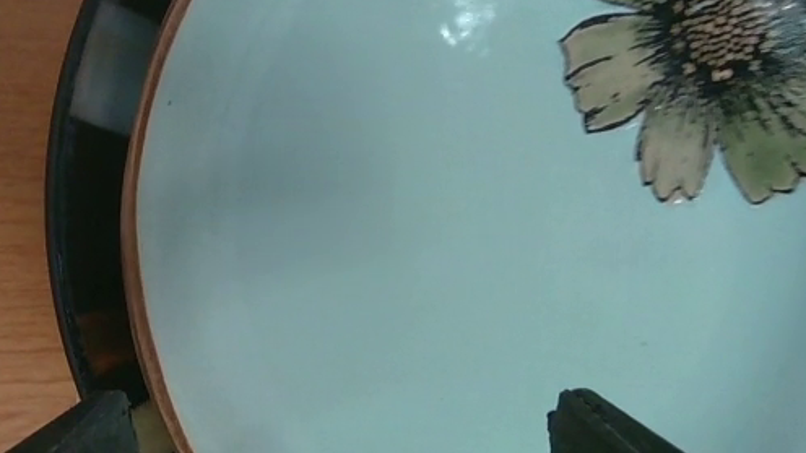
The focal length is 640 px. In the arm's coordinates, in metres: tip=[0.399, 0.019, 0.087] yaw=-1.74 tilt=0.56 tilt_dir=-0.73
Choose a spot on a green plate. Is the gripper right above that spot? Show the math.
Green plate: at (434, 213)
Spot straight below the gripper: (271, 364)
Error right in the image ≈ 0.043 m
Error up in the image ≈ 0.033 m
Image right, in the arm's axes = (cos(yaw), sin(yaw)) = (cos(-1.74), sin(-1.74)) = (-0.168, -0.986)
Image up, in the arm's axes = (-sin(yaw), cos(yaw)) = (0.986, -0.168)
Move = error right × image right + error up × image up = 0.043 × (-0.168, -0.986) + 0.033 × (0.986, -0.168) = (0.025, -0.048) m
New position = tip + move = (0.399, 0.019) + (0.025, -0.048) = (0.424, -0.029) m
Length of the move = √(0.025² + (-0.048)²) = 0.054 m
Lined up (within 0.02 m)? 0.054 ≥ 0.02, so no
